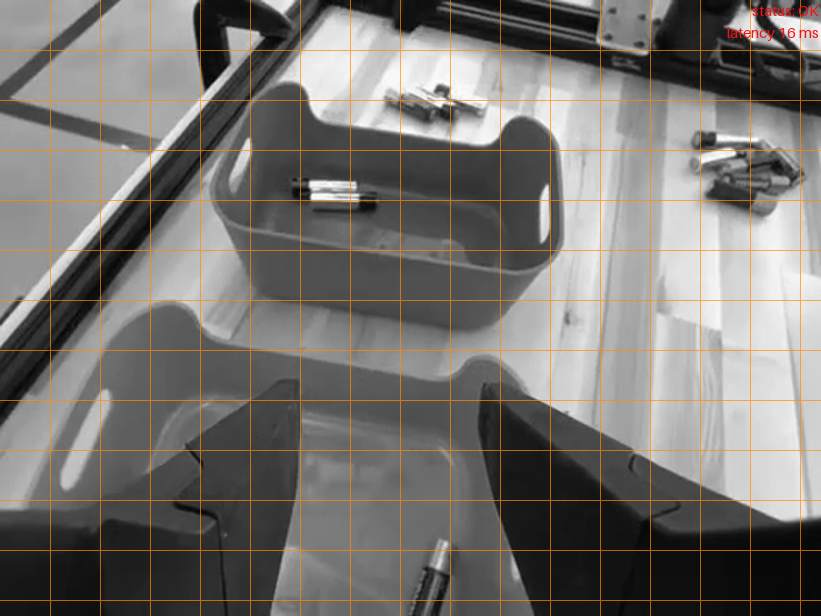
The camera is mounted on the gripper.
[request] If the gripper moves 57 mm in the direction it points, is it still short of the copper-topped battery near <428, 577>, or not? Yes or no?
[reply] yes
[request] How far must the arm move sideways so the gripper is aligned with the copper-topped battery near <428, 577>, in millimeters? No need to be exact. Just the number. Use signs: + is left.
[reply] -31
